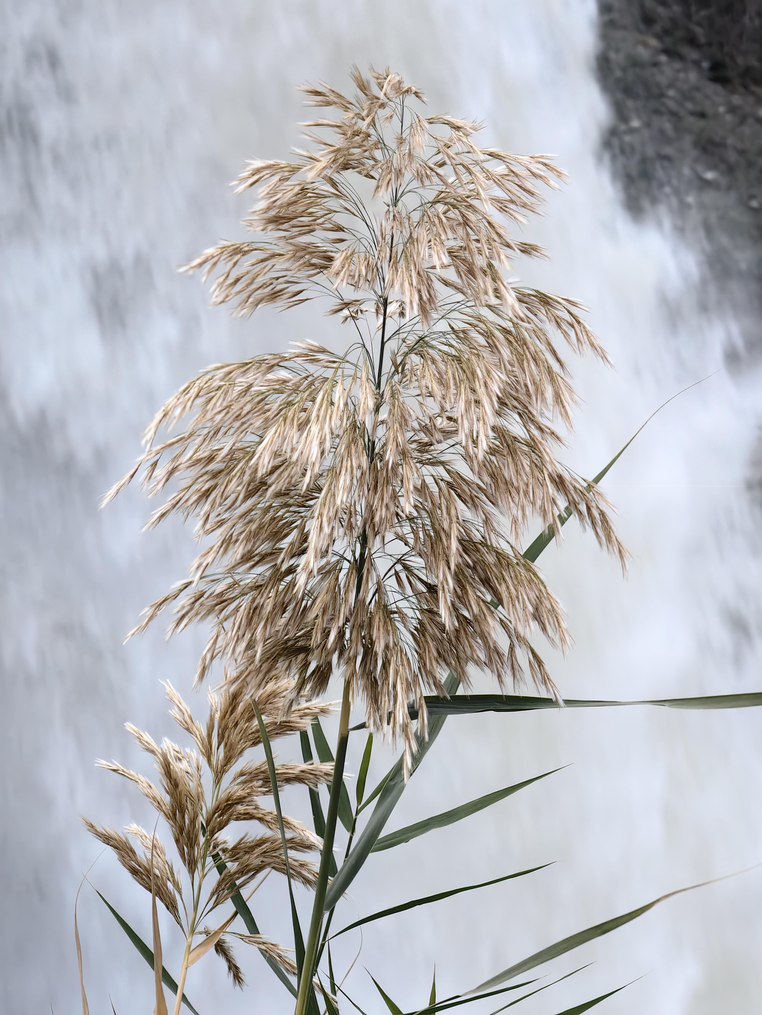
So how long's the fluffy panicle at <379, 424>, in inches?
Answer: about 12.0 inches
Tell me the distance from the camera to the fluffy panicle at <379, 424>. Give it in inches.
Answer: about 21.6 inches
